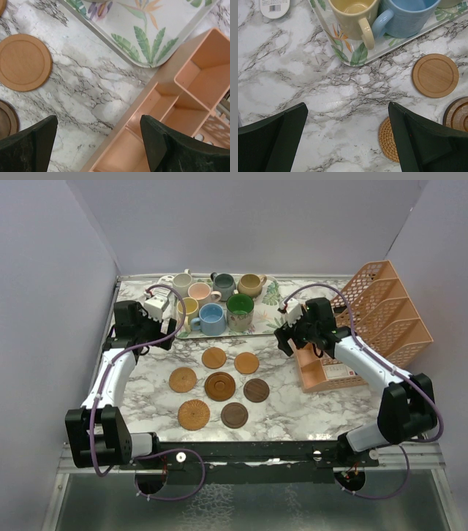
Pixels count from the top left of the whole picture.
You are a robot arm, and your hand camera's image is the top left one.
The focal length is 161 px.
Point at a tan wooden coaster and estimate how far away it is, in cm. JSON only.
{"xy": [21, 62], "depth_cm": 24.9}
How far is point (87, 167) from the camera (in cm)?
24.3
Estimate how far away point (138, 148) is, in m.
0.25
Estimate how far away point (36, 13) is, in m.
0.25
